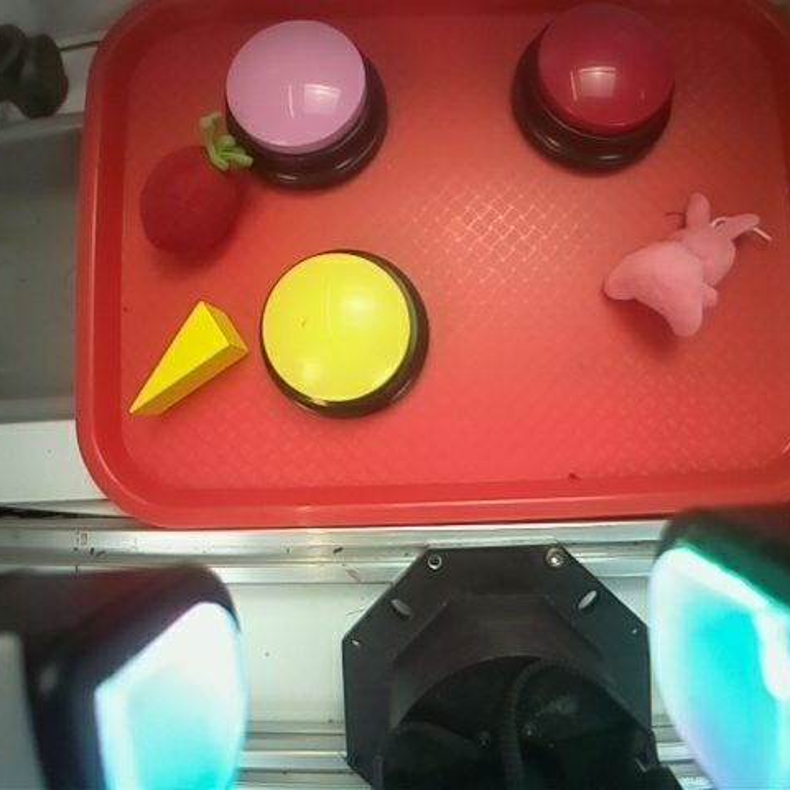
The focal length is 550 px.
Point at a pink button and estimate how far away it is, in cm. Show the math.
Position in the image: (297, 91)
Edges: (226, 88), (367, 88)
Size in the image = 367 - 226 = 141 px
Real size ≈ 7.2 cm
Distance = focal length · real size / size in the image = 550 · 7.2 / 141 = 28.1 cm
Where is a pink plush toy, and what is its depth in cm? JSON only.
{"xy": [680, 270], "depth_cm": 25.6}
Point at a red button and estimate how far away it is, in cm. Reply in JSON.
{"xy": [598, 74], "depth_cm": 26.4}
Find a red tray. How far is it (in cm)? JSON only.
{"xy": [478, 478], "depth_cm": 28.9}
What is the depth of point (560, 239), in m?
0.294
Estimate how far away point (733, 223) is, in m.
0.280
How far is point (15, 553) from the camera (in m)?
0.285
